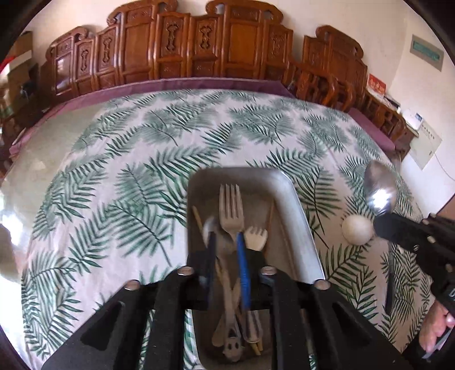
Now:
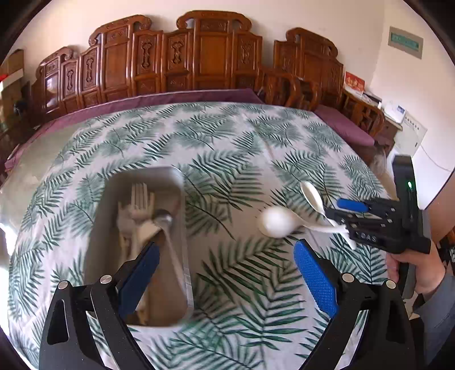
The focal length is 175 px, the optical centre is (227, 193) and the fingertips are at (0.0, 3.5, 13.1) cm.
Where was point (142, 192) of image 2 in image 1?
[234, 197]
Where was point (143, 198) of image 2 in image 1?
[236, 205]
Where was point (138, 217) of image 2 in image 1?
[229, 229]
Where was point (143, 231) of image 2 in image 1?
[251, 243]
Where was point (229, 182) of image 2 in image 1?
[311, 187]
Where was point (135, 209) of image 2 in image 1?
[225, 218]
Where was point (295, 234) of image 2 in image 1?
[369, 241]
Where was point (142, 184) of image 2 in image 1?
[235, 186]
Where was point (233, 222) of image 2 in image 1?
[324, 231]
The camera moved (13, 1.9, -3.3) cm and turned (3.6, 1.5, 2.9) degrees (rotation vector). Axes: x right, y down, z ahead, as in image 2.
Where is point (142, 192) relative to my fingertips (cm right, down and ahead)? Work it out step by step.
Same point in image 1: (234, 197)
Lens distortion: too large to triangulate
Depth by eye ≈ 24.0 cm
Right of the camera ≈ -12.6 cm
Down from the camera ≈ -0.1 cm
From the fingertips = (right, down, depth) - fingertips = (-12.6, -0.1, 24.0) - (0.0, 3.5, 13.1) = (-12.6, -3.6, 10.9) cm
Between the fingers? no
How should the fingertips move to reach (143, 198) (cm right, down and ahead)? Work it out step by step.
Same point in image 1: (236, 205)
Lens distortion: too large to triangulate
Depth by eye ≈ 23.8 cm
Right of the camera ≈ -12.4 cm
Down from the camera ≈ 0.8 cm
From the fingertips = (right, down, depth) - fingertips = (-12.4, 0.8, 23.8) - (0.0, 3.5, 13.1) = (-12.4, -2.7, 10.7) cm
Between the fingers? no
